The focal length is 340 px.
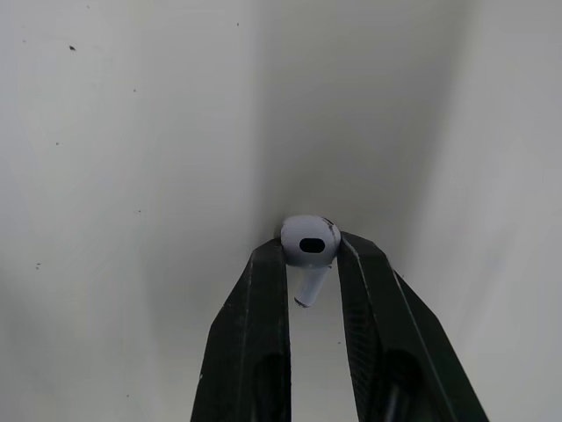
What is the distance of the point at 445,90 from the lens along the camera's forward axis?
0.276 ft

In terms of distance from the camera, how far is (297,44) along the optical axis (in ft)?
0.26

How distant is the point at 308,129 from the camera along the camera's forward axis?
8.7cm

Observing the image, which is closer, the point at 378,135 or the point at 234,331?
the point at 234,331

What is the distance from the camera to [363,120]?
0.09 meters

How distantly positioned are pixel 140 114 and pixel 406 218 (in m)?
0.08

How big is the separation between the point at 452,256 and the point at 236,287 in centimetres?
7.1

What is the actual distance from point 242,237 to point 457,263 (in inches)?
2.70

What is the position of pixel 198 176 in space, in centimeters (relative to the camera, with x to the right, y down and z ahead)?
(-2.2, -1.0, 9.1)

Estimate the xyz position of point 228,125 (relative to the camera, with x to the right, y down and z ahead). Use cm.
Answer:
(-1.3, -2.2, 8.5)

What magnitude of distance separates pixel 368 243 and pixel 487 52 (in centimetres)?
5.4

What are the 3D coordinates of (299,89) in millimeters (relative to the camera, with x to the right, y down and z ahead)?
(4, -30, 83)

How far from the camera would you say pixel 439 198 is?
0.10 m

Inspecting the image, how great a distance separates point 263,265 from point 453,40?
6.8cm

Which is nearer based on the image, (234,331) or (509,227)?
(234,331)

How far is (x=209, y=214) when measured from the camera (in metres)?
0.10

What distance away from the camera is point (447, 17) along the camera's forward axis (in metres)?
0.08

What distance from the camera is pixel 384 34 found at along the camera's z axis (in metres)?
0.08

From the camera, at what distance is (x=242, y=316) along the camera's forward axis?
2.61 inches
